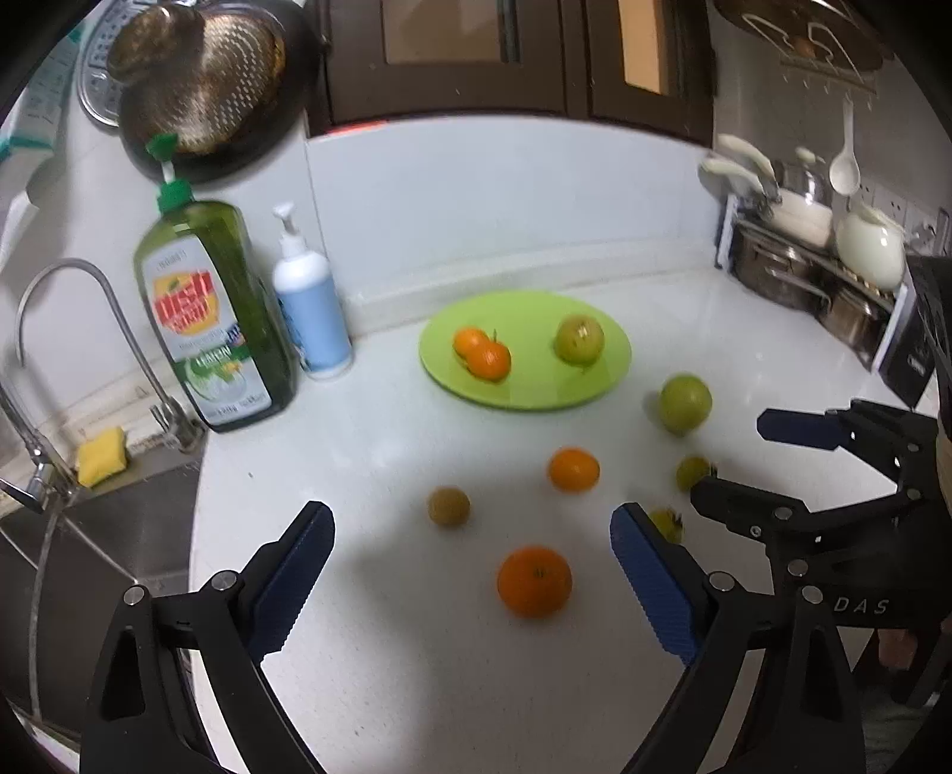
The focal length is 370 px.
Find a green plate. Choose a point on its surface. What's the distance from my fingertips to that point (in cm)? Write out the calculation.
Where the fingertips would meet: at (470, 499), depth ~ 13.1 cm
Green plate: at (523, 318), depth ~ 42.8 cm
Ahead = object depth - fingertip depth = 42.8 - 13.1 = 29.7 cm
Right of the fingertips ~ 6.3 cm
Down from the fingertips ~ -13.8 cm
Distance = sqrt(ahead**2 + right**2 + down**2) = sqrt(29.7**2 + 6.3**2 + (-13.8)**2) = 33.3 cm
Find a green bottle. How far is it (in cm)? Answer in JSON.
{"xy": [213, 323], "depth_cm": 24.5}
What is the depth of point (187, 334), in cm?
23.7
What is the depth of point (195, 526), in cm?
23.3
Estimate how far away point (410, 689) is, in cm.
15.4
